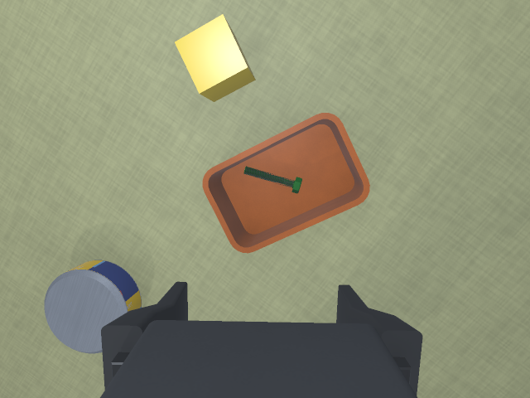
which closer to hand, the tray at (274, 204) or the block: the tray
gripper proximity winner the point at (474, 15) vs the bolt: the bolt
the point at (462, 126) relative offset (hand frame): 169 mm to the right; 90 mm up; 140 mm forward
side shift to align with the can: 163 mm to the left
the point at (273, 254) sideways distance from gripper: 9 mm to the right
